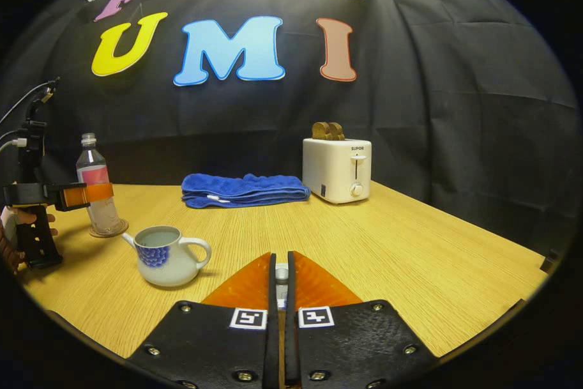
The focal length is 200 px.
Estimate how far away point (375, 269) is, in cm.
20.6
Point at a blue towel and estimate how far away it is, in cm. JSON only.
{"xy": [209, 190], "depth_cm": 50.3}
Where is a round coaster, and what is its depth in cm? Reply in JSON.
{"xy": [123, 222], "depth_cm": 31.4}
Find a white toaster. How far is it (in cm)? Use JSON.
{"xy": [336, 174], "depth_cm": 46.1}
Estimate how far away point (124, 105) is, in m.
0.550
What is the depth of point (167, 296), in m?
0.155
